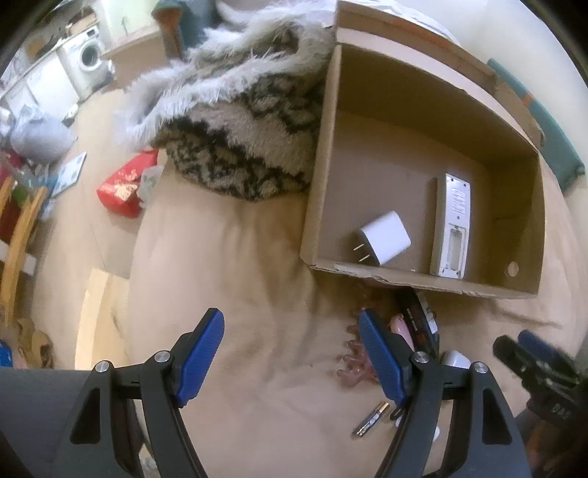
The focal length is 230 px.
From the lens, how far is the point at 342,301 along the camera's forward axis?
0.671ft

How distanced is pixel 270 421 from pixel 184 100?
32.0cm

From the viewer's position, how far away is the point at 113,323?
452 millimetres

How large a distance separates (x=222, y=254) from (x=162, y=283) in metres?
0.07

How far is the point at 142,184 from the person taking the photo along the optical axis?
545mm

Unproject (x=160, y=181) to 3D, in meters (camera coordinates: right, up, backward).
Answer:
(-0.166, 0.086, -0.242)

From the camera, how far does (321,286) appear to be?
0.21 m

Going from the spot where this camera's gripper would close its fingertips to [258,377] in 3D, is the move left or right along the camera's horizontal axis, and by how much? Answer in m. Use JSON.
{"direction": "left", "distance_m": 0.028}

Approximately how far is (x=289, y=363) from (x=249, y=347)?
38mm

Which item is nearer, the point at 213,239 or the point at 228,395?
the point at 228,395

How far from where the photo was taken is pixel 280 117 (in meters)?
0.19

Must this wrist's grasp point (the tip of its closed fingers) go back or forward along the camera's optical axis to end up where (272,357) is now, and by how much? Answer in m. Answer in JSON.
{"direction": "forward", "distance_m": 0.050}

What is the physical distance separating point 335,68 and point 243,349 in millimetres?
238

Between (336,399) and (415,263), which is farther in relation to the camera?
(415,263)

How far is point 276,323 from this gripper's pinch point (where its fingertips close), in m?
0.07

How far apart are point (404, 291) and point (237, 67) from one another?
285 mm

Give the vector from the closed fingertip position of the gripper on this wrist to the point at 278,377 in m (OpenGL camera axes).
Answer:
(-0.011, -0.075, -0.044)

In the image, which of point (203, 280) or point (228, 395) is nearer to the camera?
point (228, 395)

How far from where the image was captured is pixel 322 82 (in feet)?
0.63

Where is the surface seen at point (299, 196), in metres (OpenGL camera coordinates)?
(0.008, 0.058, -0.240)

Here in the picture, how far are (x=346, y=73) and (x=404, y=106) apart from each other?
74 mm

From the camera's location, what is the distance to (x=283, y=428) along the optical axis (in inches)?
6.14

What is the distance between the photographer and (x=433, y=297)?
0.21 metres

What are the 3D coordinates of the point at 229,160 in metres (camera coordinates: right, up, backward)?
(-0.065, 0.093, -0.217)

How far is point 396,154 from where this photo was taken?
0.744 ft

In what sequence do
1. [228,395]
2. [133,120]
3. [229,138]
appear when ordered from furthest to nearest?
[133,120] > [229,138] > [228,395]

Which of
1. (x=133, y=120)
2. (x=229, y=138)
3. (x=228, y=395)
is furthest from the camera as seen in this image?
(x=133, y=120)
